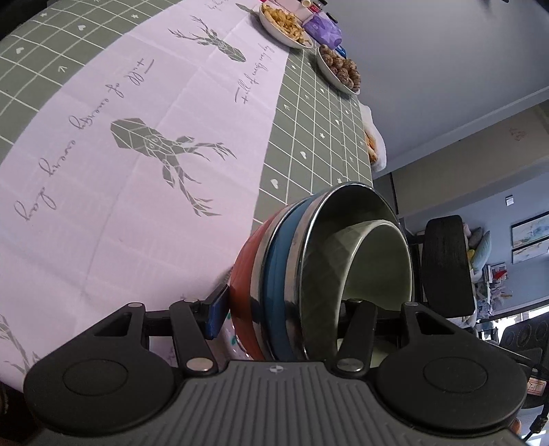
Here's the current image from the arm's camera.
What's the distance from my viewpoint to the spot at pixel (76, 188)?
18.6 centimeters
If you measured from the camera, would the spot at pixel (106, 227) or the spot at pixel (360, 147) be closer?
The spot at pixel (106, 227)
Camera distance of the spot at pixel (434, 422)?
3.4 centimeters
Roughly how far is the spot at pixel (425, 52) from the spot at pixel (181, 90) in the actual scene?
119.4 centimeters
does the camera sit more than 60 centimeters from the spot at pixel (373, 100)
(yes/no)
Yes
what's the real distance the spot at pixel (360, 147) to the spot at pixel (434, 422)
65.2 centimeters
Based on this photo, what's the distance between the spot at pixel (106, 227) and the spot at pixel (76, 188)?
5.0 centimeters
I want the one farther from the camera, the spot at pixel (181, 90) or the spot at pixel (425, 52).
The spot at pixel (425, 52)
